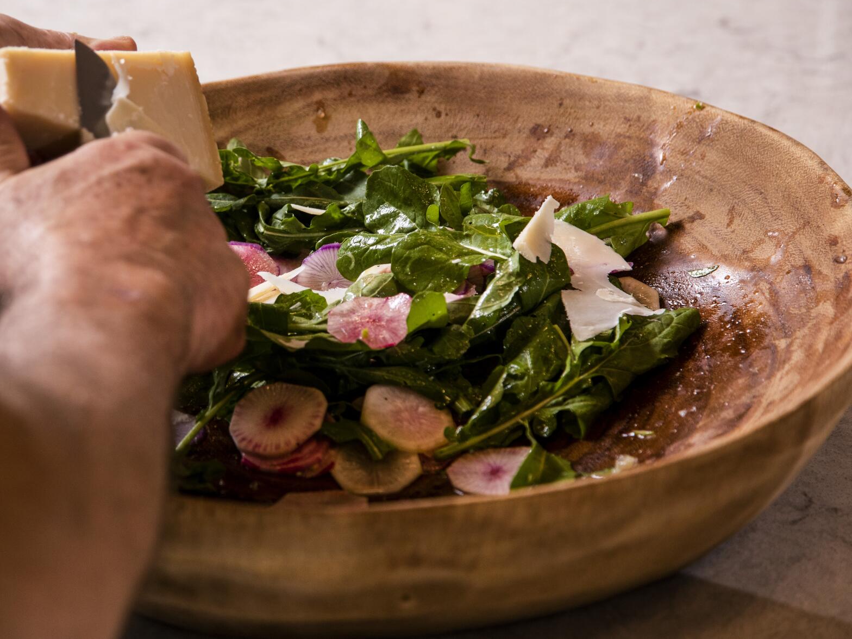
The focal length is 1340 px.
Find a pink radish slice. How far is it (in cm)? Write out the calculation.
Position in the image: (276, 418)
Edge pixels: (230, 436), (326, 400)
Size in the image = sqrt((326 - 230)^2 + (436 - 400)^2) = 103 px
True size ≈ 4.4 cm
Depth = focal length * true size / size in the image = 1340 * 4.4 / 103 = 57.2 cm
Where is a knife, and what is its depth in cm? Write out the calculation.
Position in the image: (92, 90)
Edge pixels: (85, 43), (99, 138)
Size in the image = sqrt((99 - 85)^2 + (138 - 43)^2) = 96 px
True size ≈ 4.1 cm
Depth = focal length * true size / size in the image = 1340 * 4.1 / 96 = 57.2 cm
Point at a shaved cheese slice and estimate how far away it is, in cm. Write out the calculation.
Position in the image: (599, 311)
Edge pixels: (565, 313), (661, 309)
Size in the image = sqrt((661 - 565)^2 + (313 - 309)^2) = 96 px
True size ≈ 4.4 cm
Depth = focal length * true size / size in the image = 1340 * 4.4 / 96 = 61.4 cm
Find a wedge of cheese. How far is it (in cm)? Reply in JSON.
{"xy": [56, 102], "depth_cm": 55.7}
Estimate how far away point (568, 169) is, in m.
0.747
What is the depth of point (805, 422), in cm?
47.9
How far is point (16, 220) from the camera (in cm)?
46.8
